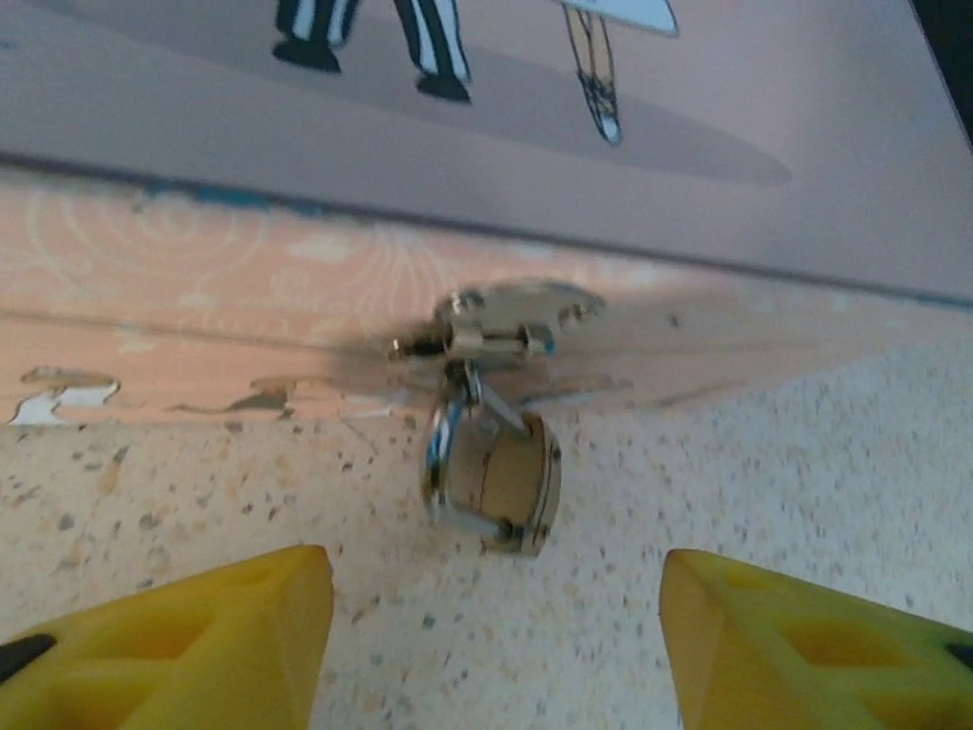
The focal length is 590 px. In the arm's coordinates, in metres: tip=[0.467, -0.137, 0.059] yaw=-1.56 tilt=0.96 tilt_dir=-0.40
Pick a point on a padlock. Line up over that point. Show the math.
Padlock: at (491, 472)
Spot straight below the gripper: (393, 584)
Error right in the image ≈ 0.013 m
Error up in the image ≈ 0.023 m
Image right, in the arm's axes = (cos(yaw), sin(yaw)) = (cos(-1.56), sin(-1.56)) = (0.011, -1.000)
Image up, in the arm's axes = (-sin(yaw), cos(yaw)) = (1.000, 0.011)
Move = error right × image right + error up × image up = 0.013 × (0.011, -1.000) + 0.023 × (1.000, 0.011) = (0.023, -0.013) m
New position = tip + move = (0.467, -0.137) + (0.023, -0.013) = (0.490, -0.150) m
Length of the move = √(0.023² + (-0.013)²) = 0.026 m
Lined up to begin with (within 0.02 m)? 0.026 ≥ 0.02, so no
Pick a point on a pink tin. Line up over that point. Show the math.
Pink tin: at (760, 152)
Spot straight below the gripper: (393, 584)
Error right in the image ≈ 0.024 m
Error up in the image ≈ 0.063 m
Image right, in the arm's axes = (cos(yaw), sin(yaw)) = (cos(-1.56), sin(-1.56)) = (0.011, -1.000)
Image up, in the arm's axes = (-sin(yaw), cos(yaw)) = (1.000, 0.011)
Move = error right × image right + error up × image up = 0.024 × (0.011, -1.000) + 0.063 × (1.000, 0.011) = (0.063, -0.023) m
New position = tip + move = (0.467, -0.137) + (0.063, -0.023) = (0.530, -0.160) m
Length of the move = √(0.063² + (-0.023)²) = 0.067 m
Lined up to begin with (within 0.02 m)? 0.067 ≥ 0.02, so no
